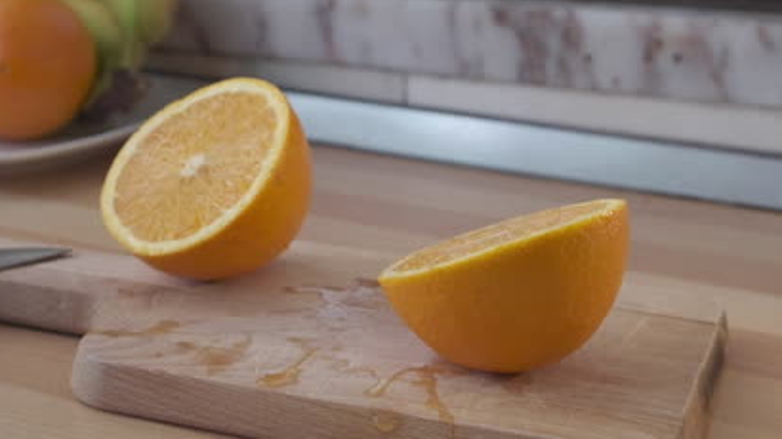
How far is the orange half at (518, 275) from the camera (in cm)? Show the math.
Edges: (383, 292), (629, 211)
True span ≈ 8.1 cm
Span in the image = √((629 − 383)² + (292 − 211)²) = 259 px
Focal length ≈ 1950 px
Distance from the camera = focal length × true span / span in the image = 1950 × 8.1 / 259 = 61.0 cm
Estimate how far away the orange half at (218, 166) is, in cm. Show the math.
Edges: (100, 190), (312, 188)
True span ≈ 7.5 cm
Span in the image = √((312 − 100)² + (190 − 188)²) = 212 px
Distance from the camera = focal length × true span / span in the image = 1950 × 7.5 / 212 = 69.0 cm
